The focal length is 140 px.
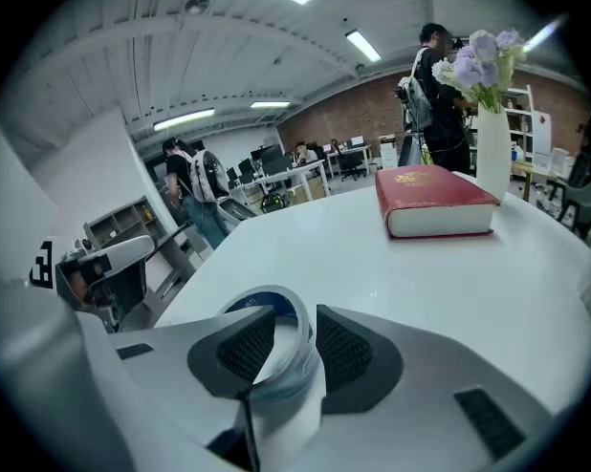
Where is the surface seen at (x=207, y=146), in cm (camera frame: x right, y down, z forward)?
(-269.2, -273.2, 358.0)

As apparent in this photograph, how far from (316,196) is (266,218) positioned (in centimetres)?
202.3

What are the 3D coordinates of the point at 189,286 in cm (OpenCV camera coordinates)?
(-22.7, 10.9, 26.1)

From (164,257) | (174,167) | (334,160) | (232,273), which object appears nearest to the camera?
(232,273)

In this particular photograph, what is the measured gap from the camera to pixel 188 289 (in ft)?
0.826

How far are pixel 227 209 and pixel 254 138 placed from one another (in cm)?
473.8

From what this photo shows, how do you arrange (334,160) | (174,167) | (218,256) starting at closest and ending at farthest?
(218,256) → (174,167) → (334,160)

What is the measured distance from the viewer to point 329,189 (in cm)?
327.9

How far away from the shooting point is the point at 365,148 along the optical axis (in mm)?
3170

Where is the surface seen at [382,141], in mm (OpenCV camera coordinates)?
(2211, -2399, 2984)

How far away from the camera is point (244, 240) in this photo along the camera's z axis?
376mm

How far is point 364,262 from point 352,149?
14.034 feet

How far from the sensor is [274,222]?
0.418m

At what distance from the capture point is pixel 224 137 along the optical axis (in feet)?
12.399

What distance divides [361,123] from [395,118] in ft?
3.029

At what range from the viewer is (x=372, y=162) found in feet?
11.529

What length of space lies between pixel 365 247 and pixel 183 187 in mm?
1369

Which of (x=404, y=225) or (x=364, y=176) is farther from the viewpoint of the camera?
(x=364, y=176)

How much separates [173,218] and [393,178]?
475.3 centimetres

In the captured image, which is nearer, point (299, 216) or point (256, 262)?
point (256, 262)

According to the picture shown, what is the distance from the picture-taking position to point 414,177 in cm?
24.6

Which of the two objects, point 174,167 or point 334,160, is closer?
point 174,167

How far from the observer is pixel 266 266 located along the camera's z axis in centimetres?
24.5
